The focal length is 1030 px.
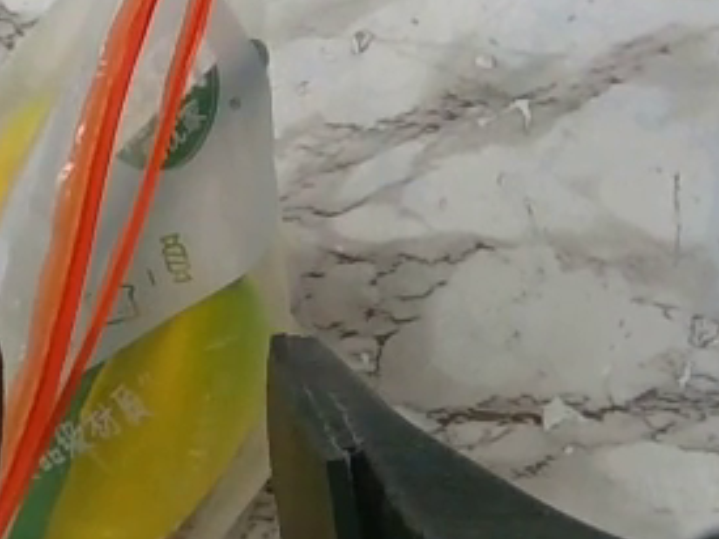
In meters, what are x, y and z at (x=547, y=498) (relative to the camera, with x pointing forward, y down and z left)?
(0.289, 0.061, -0.049)

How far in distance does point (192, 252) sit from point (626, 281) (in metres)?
0.144

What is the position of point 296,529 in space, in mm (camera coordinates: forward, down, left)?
(121, 30, 8)

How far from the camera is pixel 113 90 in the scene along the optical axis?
16.9cm

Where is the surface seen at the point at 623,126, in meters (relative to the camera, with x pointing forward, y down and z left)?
(0.309, -0.041, -0.074)

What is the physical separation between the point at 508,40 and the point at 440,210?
5.7 centimetres

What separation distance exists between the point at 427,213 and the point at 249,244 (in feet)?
0.395

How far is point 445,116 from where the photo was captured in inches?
12.81

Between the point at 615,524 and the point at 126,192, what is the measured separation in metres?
0.168

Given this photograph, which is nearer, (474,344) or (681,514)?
(681,514)

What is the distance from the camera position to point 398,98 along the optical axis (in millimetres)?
332

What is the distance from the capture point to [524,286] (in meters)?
0.305

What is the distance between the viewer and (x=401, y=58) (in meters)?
0.335

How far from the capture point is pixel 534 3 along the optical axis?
32.6 centimetres

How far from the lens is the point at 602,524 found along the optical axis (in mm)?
284

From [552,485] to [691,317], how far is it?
57mm

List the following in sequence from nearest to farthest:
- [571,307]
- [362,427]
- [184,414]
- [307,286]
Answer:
[362,427]
[184,414]
[571,307]
[307,286]

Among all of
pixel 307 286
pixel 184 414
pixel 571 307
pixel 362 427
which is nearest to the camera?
pixel 362 427

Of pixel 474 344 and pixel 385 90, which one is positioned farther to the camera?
pixel 385 90

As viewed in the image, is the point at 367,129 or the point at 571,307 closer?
the point at 571,307

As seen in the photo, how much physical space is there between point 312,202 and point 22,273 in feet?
0.539

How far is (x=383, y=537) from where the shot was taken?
8.4 centimetres

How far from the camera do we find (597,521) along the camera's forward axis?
0.284 meters
